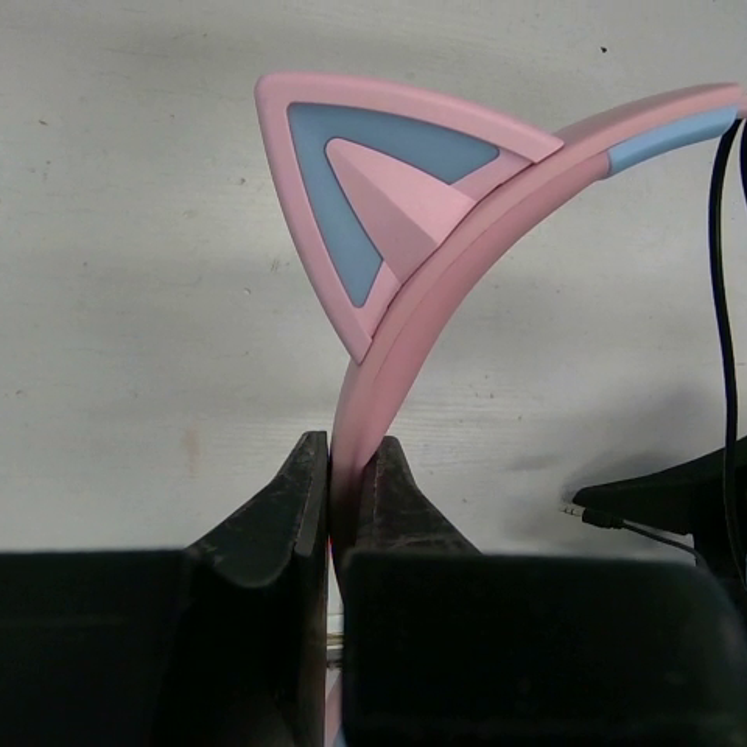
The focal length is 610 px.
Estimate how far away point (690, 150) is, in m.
0.36
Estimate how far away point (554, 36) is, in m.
0.33
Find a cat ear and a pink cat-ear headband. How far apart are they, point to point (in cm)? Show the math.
Cat ear: pixel (380, 164), depth ≈ 10.2 cm
Pink cat-ear headband: pixel (408, 185), depth ≈ 10.3 cm
Offset in the image plane ≈ 0.6 cm
Depth offset = 10.3 − 10.2 = 0.1 cm
Distance = √(offset in the image plane² + depth offset²) = √(0.6² + 0.1²) = 0.6 cm
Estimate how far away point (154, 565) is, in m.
0.04
